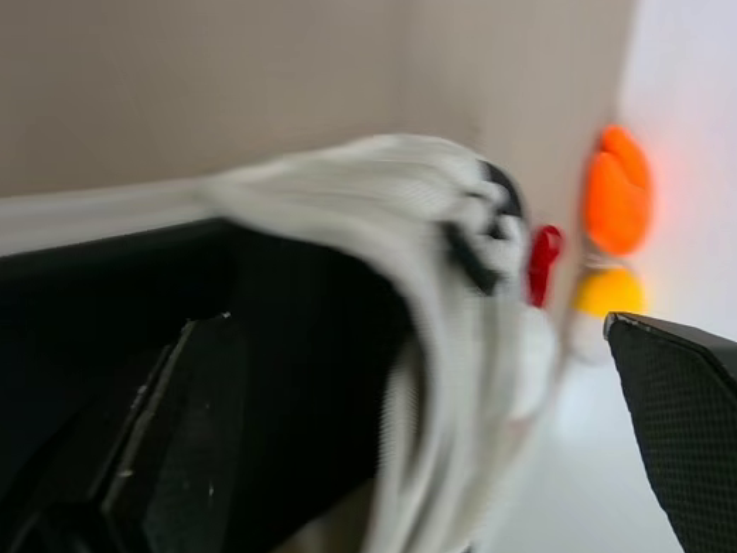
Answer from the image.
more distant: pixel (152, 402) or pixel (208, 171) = Pixel (208, 171).
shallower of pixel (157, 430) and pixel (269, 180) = Pixel (157, 430).
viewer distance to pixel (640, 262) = 51.0 cm.
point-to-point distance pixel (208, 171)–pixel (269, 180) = 1.2 cm.
